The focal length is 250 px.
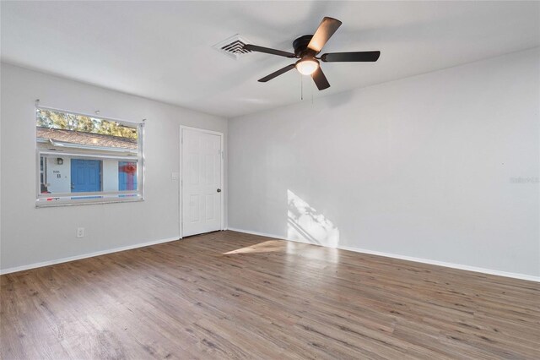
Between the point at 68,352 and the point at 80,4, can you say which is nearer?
the point at 68,352

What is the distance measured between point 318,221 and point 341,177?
87 centimetres

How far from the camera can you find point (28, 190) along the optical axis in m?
3.15

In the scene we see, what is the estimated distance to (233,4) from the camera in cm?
202

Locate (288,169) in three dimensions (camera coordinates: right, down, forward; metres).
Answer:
(0.35, -0.20, 4.74)

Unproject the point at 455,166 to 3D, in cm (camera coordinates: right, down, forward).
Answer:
(237, -18, 316)

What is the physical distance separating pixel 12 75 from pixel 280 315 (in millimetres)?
4181

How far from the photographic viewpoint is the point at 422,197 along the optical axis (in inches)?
134

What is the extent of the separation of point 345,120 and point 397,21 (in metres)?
1.84

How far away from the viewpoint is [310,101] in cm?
443

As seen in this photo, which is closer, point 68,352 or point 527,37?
point 68,352

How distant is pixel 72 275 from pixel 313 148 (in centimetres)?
386

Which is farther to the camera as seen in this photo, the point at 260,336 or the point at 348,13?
the point at 348,13

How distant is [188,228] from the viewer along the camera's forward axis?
4941 millimetres

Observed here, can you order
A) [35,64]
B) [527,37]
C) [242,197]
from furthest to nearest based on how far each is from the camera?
[242,197] → [35,64] → [527,37]

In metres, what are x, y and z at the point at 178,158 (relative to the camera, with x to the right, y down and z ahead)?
(-1.78, -0.42, 4.79)

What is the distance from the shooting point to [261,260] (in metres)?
3.50

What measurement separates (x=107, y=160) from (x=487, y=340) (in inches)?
193

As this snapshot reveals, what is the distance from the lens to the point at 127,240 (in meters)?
4.07

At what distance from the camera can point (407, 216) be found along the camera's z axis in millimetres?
3496

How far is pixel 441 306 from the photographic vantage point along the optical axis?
223cm

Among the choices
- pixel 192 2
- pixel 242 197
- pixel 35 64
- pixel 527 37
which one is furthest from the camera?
pixel 242 197

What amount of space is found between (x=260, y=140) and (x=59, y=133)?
3.23 m
